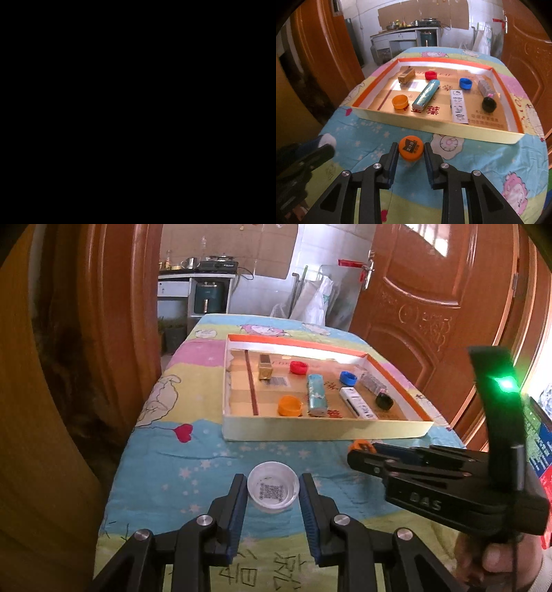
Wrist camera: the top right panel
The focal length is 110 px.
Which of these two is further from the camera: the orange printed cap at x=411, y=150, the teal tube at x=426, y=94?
The teal tube
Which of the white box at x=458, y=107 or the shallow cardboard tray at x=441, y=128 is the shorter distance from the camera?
The shallow cardboard tray
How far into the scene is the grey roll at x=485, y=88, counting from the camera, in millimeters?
171 millimeters
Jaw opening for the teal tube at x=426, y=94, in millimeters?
22 millimeters
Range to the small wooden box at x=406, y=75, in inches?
9.4 inches
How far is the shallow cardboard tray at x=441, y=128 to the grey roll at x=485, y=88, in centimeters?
13.6 centimeters
